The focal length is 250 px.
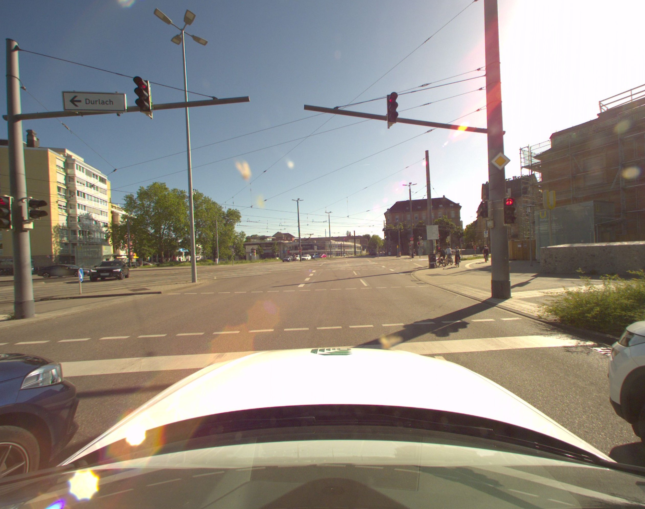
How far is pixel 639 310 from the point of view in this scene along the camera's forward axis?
162 inches

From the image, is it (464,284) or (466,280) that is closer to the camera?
(464,284)

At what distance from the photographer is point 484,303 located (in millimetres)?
7330

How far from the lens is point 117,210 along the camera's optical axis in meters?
72.0

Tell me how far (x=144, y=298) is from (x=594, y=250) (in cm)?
1926

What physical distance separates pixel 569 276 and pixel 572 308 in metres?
8.30

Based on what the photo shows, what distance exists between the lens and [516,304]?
6761mm

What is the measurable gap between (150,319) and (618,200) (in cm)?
3448

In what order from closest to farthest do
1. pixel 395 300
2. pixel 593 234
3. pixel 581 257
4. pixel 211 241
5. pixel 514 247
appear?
pixel 395 300 → pixel 581 257 → pixel 593 234 → pixel 514 247 → pixel 211 241

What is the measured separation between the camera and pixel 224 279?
1655cm

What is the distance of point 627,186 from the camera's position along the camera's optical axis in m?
19.6

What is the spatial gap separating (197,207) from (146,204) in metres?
10.9

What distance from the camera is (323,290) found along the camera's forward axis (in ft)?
35.6

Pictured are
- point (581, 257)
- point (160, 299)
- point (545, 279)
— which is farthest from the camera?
point (581, 257)

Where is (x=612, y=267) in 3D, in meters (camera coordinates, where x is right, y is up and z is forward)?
(12.63, -0.56, 10.48)

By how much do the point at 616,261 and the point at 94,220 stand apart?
80.8 m

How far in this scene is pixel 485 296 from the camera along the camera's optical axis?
323 inches

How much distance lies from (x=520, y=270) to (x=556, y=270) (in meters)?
1.85

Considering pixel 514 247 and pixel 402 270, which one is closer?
pixel 402 270

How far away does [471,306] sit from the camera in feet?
22.8

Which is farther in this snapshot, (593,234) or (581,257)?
(593,234)

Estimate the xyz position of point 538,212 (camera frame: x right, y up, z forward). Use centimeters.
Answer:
(1726, 328, 1935)

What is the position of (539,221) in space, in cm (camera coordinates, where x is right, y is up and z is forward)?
(1729, 256, 1934)
